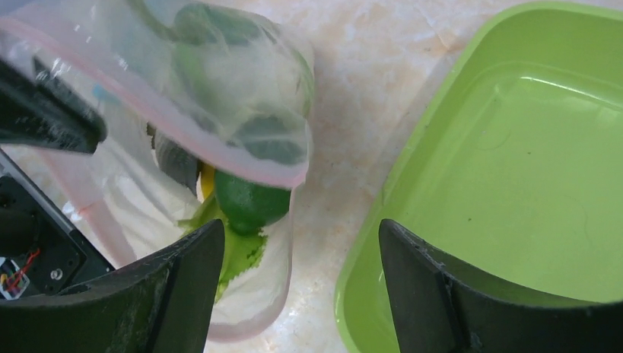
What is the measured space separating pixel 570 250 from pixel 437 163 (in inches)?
5.77

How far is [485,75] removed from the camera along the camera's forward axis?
0.347 metres

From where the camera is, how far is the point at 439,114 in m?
0.297

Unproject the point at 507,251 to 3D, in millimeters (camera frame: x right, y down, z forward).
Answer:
(192, 73, 319)

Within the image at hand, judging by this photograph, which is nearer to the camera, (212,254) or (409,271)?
(409,271)

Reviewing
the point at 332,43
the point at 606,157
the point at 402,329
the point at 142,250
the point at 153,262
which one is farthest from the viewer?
the point at 332,43

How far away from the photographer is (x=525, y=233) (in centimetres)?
31.9

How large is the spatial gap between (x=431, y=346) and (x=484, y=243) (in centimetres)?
27.6

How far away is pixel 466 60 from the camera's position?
28.6cm

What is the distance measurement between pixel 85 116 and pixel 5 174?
486 mm

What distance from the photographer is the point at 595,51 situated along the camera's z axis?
0.976ft

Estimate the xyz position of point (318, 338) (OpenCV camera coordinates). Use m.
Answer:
(0.007, 0.170, 0.341)

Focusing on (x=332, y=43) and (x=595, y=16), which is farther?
(x=332, y=43)

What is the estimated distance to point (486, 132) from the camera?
34.6cm

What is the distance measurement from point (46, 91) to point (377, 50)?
1.130 feet

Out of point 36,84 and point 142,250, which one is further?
point 142,250

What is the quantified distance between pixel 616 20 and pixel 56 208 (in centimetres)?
65.0

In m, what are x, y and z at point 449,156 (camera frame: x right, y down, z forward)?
(0.146, -0.021, 0.349)

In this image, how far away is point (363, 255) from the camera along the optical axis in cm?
28.4

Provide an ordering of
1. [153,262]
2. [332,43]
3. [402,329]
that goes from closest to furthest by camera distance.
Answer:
[153,262] < [402,329] < [332,43]

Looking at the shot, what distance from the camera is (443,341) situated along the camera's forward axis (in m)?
0.079

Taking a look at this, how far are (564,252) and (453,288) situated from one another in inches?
12.39

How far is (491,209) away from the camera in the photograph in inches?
12.98
